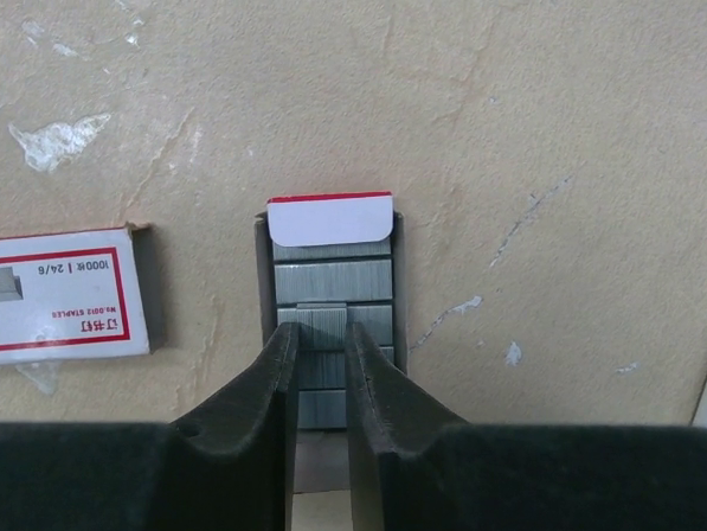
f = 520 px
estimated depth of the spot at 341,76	15.3 centimeters
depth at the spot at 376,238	14.0 centimeters
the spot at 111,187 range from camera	15.4 centimeters
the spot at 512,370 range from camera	16.5 centimeters
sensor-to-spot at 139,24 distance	14.9 centimeters
